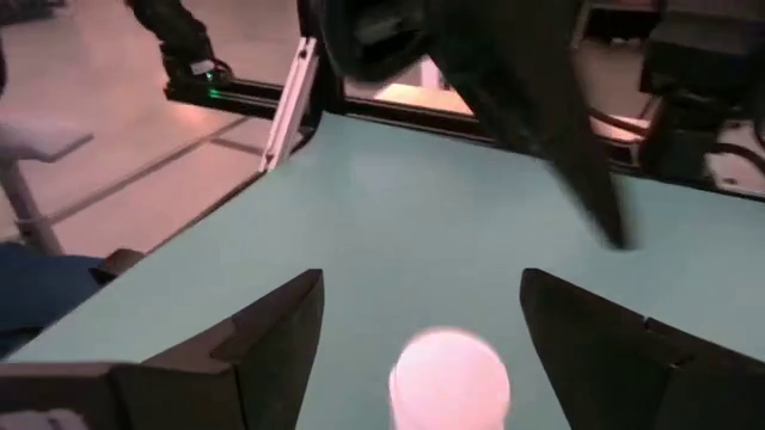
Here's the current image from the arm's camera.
(1) Give the horizontal offset in the image from the fingertips to the white cap. (in centimeters) A rough figure will do. Number only. Positive means right.
Solution: 1
(2) Up or down from the gripper's aim in the wrist cam: how far to the white cap in centimeters? A rough figure will do. Number only. Positive means down.
Solution: 3
